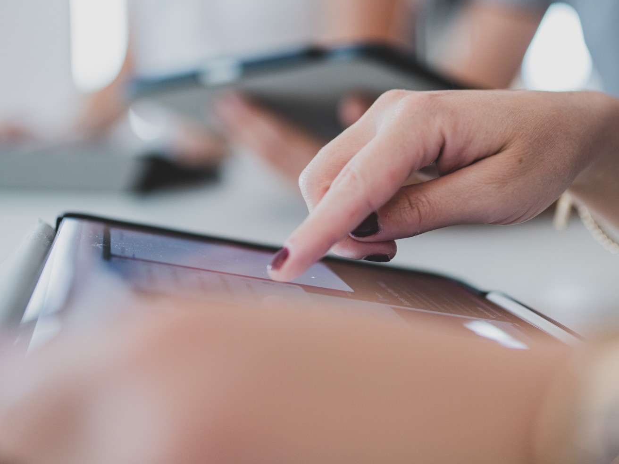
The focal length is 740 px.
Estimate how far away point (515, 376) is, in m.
0.187
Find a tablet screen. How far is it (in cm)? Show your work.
Position in the image: (251, 281)
Edges: (51, 251), (544, 336)
Size in pixels = sqrt((544 - 51)^2 + (336 - 251)^2) = 500 px
True size: about 17.6 cm
Depth = focal length * true size / size in pixels = 740 * 17.6 / 500 = 26.0 cm
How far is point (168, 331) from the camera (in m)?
0.173
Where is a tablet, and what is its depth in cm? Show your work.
Position in the image: (295, 84)
Edges: (132, 94), (461, 84)
Size in pixels = sqrt((461 - 132)^2 + (94 - 84)^2) = 329 px
True size: about 20.7 cm
Depth = focal length * true size / size in pixels = 740 * 20.7 / 329 = 46.6 cm
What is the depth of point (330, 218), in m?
0.228
